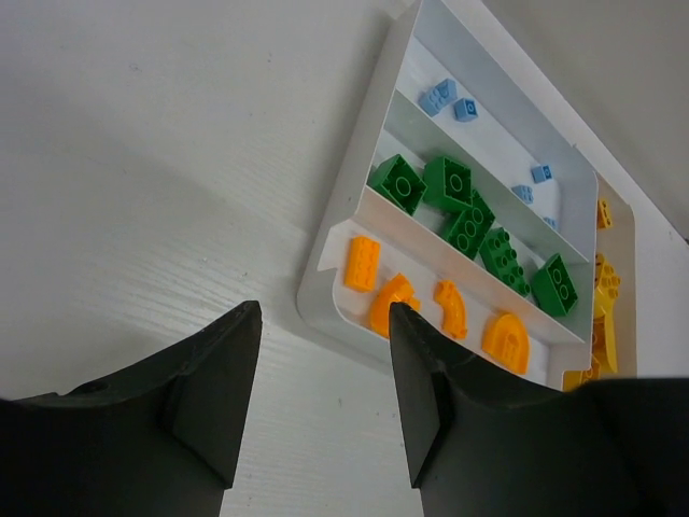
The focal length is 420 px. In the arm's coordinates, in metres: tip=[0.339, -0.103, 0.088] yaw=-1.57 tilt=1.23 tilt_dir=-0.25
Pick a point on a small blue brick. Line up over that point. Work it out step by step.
Small blue brick: at (465, 107)
Where the gripper would land: (237, 331)
Gap right in the picture ~ 0.180 m
Gap up in the picture ~ 0.197 m
Picture right, in the arm's axes = (cos(yaw), sin(yaw)) = (cos(-1.57), sin(-1.57)) = (0.001, -1.000)
Picture up, in the arm's axes = (-sin(yaw), cos(yaw)) = (1.000, 0.001)
Move = gap right * picture right + gap up * picture up = 0.180 * (0.001, -1.000) + 0.197 * (1.000, 0.001) = (0.197, -0.180) m
Goal = tip + move = (0.339, -0.103) + (0.197, -0.180) = (0.536, -0.283) m
Distance to move = sqrt(0.197**2 + (-0.180)**2) = 0.267 m
Lined up before the move (within 0.02 m)? 0.267 >= 0.02, so no
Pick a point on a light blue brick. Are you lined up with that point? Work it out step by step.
Light blue brick: at (542, 172)
Where the gripper would land: (237, 331)
Gap right in the picture ~ 0.295 m
Gap up in the picture ~ 0.171 m
Picture right, in the arm's axes = (cos(yaw), sin(yaw)) = (cos(-1.57), sin(-1.57)) = (0.001, -1.000)
Picture up, in the arm's axes = (-sin(yaw), cos(yaw)) = (1.000, 0.001)
Move = gap right * picture right + gap up * picture up = 0.295 * (0.001, -1.000) + 0.171 * (1.000, 0.001) = (0.171, -0.295) m
Goal = tip + move = (0.339, -0.103) + (0.171, -0.295) = (0.510, -0.398) m
Distance to move = sqrt(0.171**2 + (-0.295)**2) = 0.341 m
Lined up (within 0.02 m)? 0.341 >= 0.02, so no
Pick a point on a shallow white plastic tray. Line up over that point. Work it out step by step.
Shallow white plastic tray: at (429, 49)
Where the gripper would land: (237, 331)
Gap right in the picture ~ 0.146 m
Gap up in the picture ~ 0.243 m
Picture right, in the arm's axes = (cos(yaw), sin(yaw)) = (cos(-1.57), sin(-1.57)) = (0.001, -1.000)
Picture up, in the arm's axes = (-sin(yaw), cos(yaw)) = (1.000, 0.001)
Move = gap right * picture right + gap up * picture up = 0.146 * (0.001, -1.000) + 0.243 * (1.000, 0.001) = (0.243, -0.146) m
Goal = tip + move = (0.339, -0.103) + (0.243, -0.146) = (0.582, -0.249) m
Distance to move = sqrt(0.243**2 + (-0.146)**2) = 0.283 m
Lined up before the move (within 0.02 m)? 0.283 >= 0.02, so no
